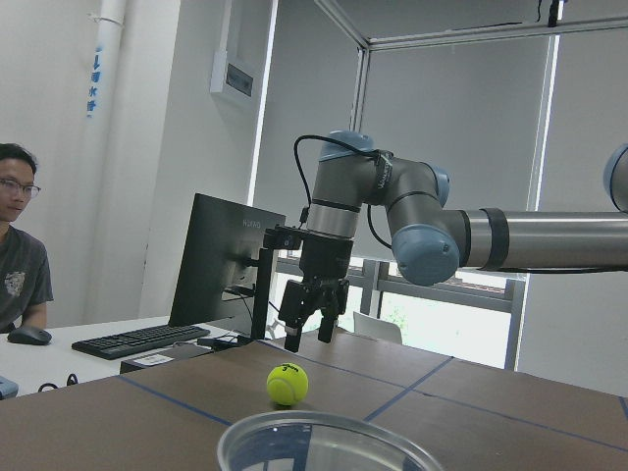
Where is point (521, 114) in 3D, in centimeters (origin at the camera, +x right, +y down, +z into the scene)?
(109.9, -65.2, 241.1)

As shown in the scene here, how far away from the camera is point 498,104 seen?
2463mm

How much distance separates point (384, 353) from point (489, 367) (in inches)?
11.03

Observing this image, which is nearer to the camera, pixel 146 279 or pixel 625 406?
pixel 625 406

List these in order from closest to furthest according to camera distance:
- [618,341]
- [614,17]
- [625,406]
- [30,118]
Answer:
1. [625,406]
2. [614,17]
3. [618,341]
4. [30,118]

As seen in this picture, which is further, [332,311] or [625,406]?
[625,406]

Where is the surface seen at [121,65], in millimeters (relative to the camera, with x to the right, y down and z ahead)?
(-1055, -942, 2489)

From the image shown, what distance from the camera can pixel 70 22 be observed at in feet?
7.896

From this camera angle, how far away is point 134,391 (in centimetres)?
72.7

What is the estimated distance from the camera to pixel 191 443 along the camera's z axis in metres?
0.582

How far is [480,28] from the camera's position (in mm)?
1287

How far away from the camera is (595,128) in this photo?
7.319 feet

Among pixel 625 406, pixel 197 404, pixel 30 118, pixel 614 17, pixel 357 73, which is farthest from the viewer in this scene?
pixel 30 118

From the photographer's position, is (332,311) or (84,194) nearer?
(332,311)

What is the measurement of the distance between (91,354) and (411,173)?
0.971 m

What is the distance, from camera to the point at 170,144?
240.8 centimetres

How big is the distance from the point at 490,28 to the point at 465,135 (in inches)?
51.28

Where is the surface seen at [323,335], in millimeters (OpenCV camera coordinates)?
(15, 157, 732)

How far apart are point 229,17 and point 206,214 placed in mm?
2038

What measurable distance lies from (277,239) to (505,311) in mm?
2134

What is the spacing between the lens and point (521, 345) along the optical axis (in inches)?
90.94

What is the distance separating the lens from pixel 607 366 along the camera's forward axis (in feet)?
7.021

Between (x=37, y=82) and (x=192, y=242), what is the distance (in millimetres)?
1859
